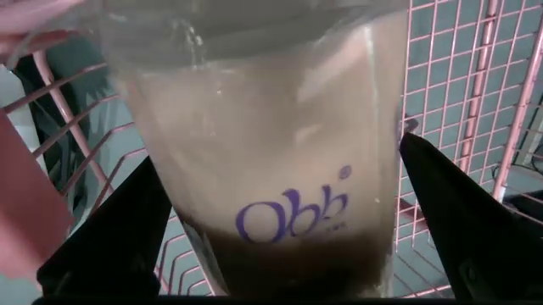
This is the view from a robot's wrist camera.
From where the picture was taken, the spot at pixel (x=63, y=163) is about 64.3 centimeters away.
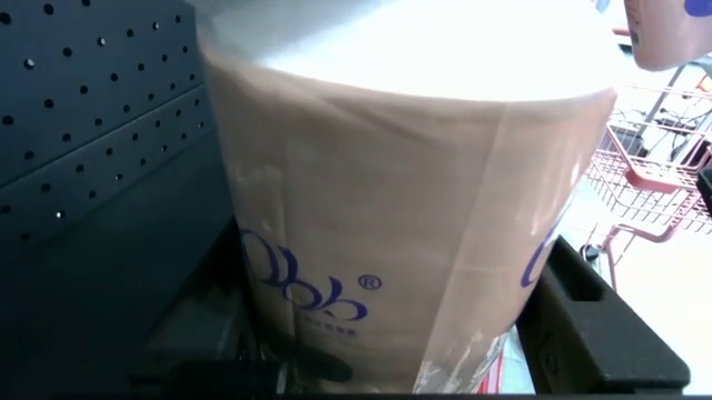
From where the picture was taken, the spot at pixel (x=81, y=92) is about 26.0 centimeters away.
